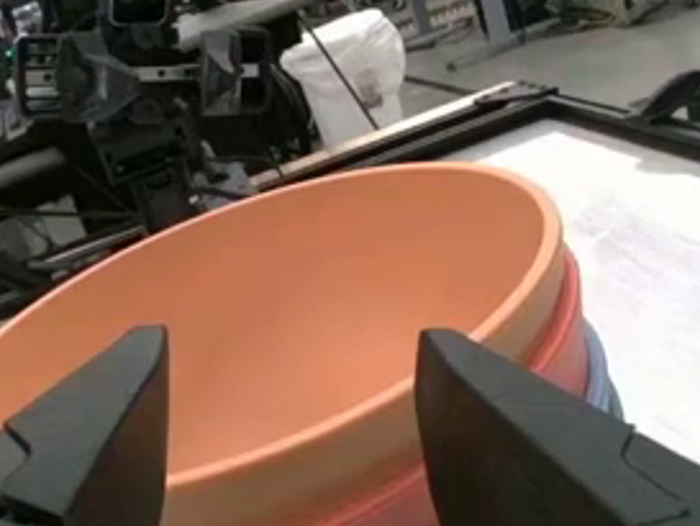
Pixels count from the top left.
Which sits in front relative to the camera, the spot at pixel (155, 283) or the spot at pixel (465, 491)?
the spot at pixel (465, 491)

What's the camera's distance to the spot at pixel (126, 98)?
approximately 55.5 cm

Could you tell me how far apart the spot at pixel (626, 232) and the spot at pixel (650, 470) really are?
approximately 47.2 cm

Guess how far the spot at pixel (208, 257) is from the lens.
approximately 27.5 cm

